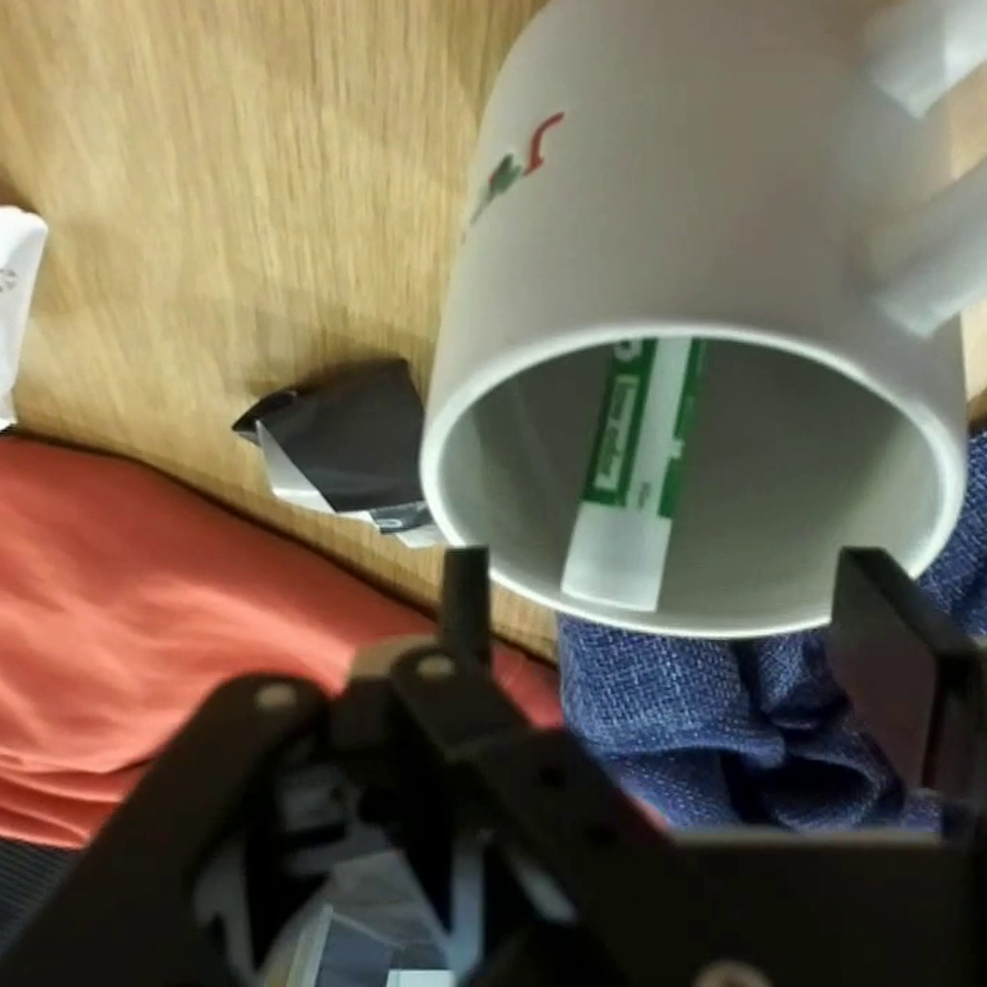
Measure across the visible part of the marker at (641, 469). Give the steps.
Actual span ~ 1.7 cm
Edges: (592, 459), (681, 478)
Apparent span = sqrt((681 - 592)**2 + (478 - 459)**2) = 91 px
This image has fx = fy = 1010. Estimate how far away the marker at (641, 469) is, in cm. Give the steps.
Distance = focal length * actual span / apparent span = 1010 * 1.7 / 91 = 18.9 cm
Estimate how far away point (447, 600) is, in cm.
14.4
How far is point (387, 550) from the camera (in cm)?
39.9
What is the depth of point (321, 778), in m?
0.113
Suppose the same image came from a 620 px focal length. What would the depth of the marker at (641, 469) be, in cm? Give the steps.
Distance = focal length * actual span / apparent span = 620 * 1.7 / 91 = 11.6 cm
